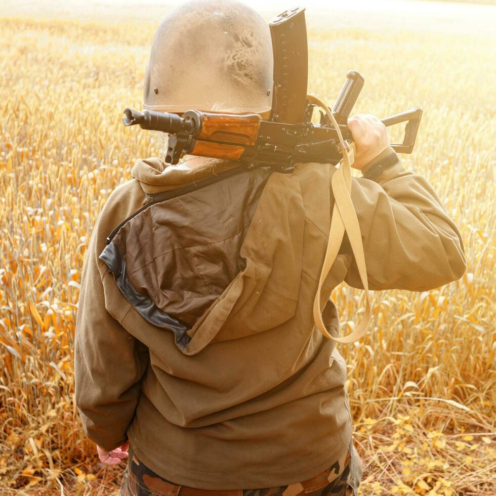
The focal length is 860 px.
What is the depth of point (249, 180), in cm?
157.6
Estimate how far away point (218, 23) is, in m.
1.59
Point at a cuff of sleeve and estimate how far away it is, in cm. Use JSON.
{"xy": [383, 166], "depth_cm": 173.6}
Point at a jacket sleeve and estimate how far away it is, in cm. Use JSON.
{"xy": [105, 363], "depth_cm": 170.5}
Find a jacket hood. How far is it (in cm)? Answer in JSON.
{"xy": [209, 252], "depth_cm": 155.4}
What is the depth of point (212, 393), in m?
1.62
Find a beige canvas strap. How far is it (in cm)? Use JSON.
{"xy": [337, 234], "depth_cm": 152.7}
